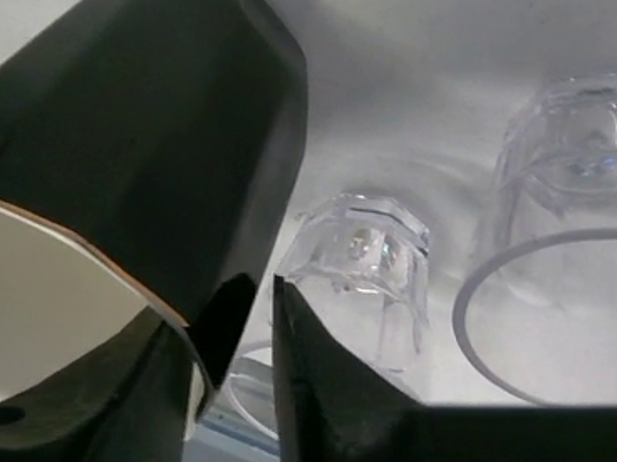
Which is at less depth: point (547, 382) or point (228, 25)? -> point (228, 25)
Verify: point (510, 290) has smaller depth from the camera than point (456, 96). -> nope
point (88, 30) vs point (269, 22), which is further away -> point (269, 22)
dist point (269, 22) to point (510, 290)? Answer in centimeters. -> around 13.3 cm
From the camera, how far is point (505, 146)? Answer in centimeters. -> around 18.9 cm
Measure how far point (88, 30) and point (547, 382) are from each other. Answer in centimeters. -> around 22.7 cm
